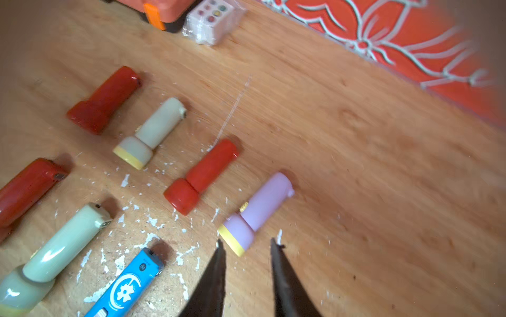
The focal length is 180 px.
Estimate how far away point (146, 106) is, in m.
0.329
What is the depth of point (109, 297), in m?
0.206
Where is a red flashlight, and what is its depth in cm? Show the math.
Pixel: (90, 113)
Endpoints: (80, 126), (130, 68)
Size in the image = √((130 - 80)² + (126 - 68)²) = 77 px
Actual size ≈ 12.1 cm
Depth = focal length · actual size / size in the image = 180 · 12.1 / 77 = 28.3 cm
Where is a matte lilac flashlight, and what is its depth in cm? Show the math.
Pixel: (243, 223)
Endpoints: (227, 244), (289, 180)
Size in the image = √((289 - 227)² + (244 - 180)²) = 89 px
Actual size ≈ 12.0 cm
Depth = focal length · actual size / size in the image = 180 · 12.0 / 89 = 24.3 cm
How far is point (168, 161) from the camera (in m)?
0.298
